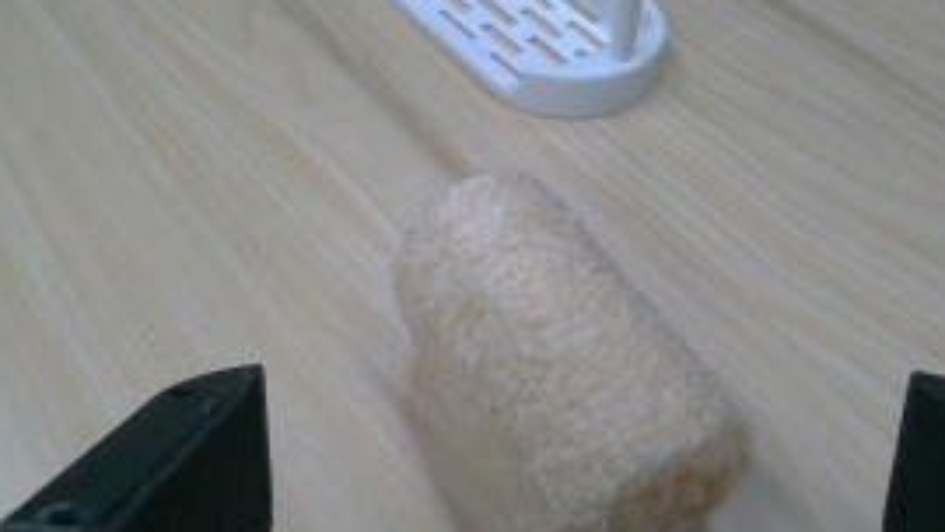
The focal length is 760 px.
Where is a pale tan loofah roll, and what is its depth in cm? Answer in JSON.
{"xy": [600, 411], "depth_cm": 13.6}
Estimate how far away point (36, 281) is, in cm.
20.9
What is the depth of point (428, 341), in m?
0.17
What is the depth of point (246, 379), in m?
0.08
